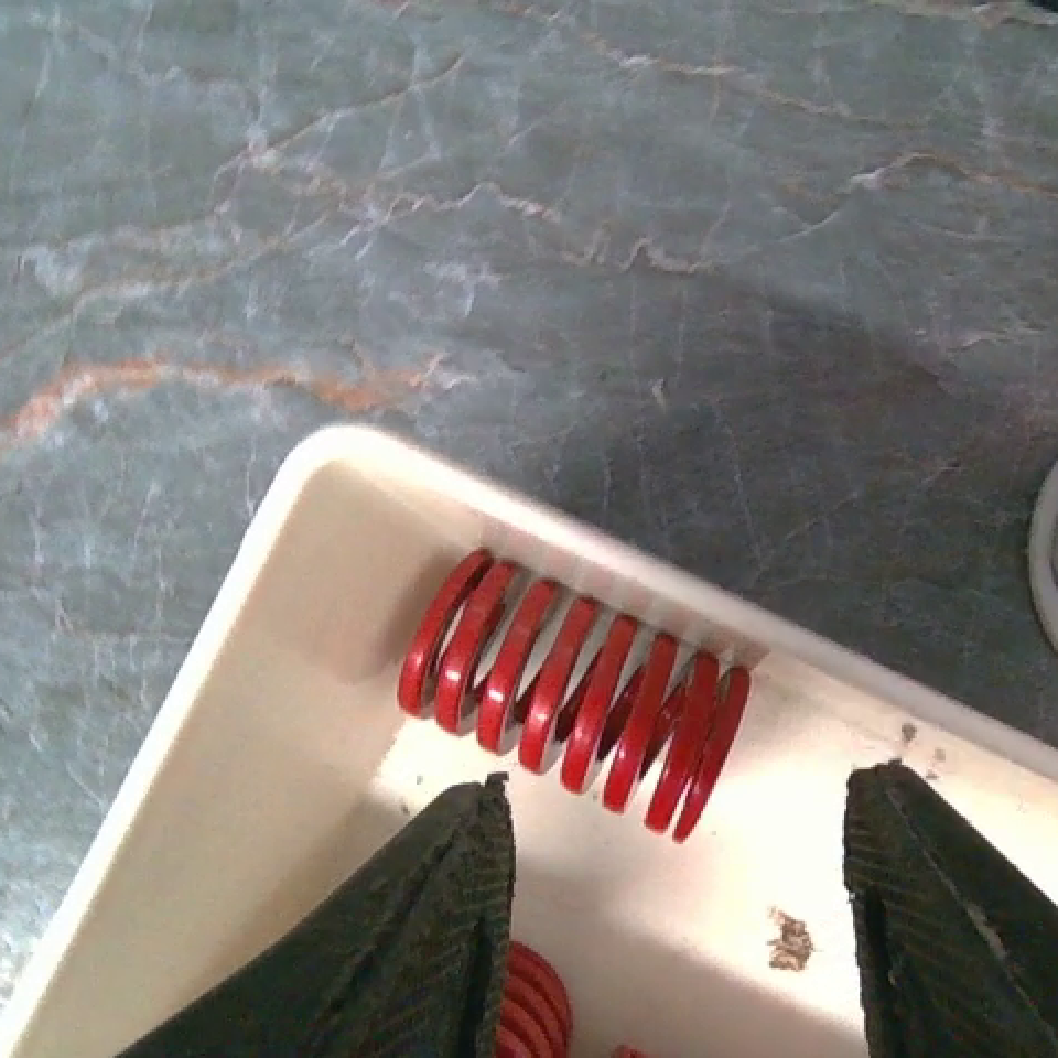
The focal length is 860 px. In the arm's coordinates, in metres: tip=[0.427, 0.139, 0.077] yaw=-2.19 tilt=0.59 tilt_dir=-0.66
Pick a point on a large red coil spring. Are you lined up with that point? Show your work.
Large red coil spring: at (510, 677)
Spot straight below the gripper: (654, 775)
Gap right in the picture ≈ -0.021 m
Gap up in the picture ≈ 0.014 m
Picture right, in the arm's axes = (cos(yaw), sin(yaw)) = (cos(-2.19), sin(-2.19)) = (-0.580, -0.814)
Picture up, in the arm's axes = (-sin(yaw), cos(yaw)) = (0.814, -0.580)
Move = gap right × picture right + gap up × picture up = -0.021 × (-0.580, -0.814) + 0.014 × (0.814, -0.580) = (0.024, 0.009) m
Goal = tip + move = (0.427, 0.139) + (0.024, 0.009) = (0.451, 0.148) m
Distance to move = √(0.024² + 0.009²) = 0.026 m
Lined up (within 0.02 m)? 0.026 ≥ 0.02, so no
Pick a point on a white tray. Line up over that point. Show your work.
White tray: at (281, 765)
Spot straight below the gripper: (654, 775)
Gap right in the picture ≈ -0.051 m
Gap up in the picture ≈ 0.003 m
Picture right, in the arm's axes = (cos(yaw), sin(yaw)) = (cos(-2.19), sin(-2.19)) = (-0.580, -0.814)
Picture up, in the arm's axes = (-sin(yaw), cos(yaw)) = (0.814, -0.580)
Move = gap right × picture right + gap up × picture up = -0.051 × (-0.580, -0.814) + 0.003 × (0.814, -0.580) = (0.032, 0.040) m
Goal = tip + move = (0.427, 0.139) + (0.032, 0.040) = (0.459, 0.179) m
Distance to move = √(0.032² + 0.040²) = 0.051 m
Lined up before moving (within 0.02 m)? 0.051 ≥ 0.02, so no
